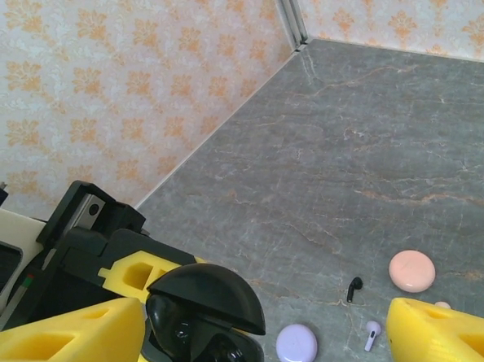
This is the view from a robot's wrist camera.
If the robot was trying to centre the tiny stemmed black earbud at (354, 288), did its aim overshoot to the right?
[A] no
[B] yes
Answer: [A]
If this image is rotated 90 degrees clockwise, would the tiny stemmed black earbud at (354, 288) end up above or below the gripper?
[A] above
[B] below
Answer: [B]
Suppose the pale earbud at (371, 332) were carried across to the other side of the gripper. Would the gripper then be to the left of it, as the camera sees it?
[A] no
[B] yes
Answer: [A]
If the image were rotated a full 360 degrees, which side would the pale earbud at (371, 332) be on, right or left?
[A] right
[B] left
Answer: [A]
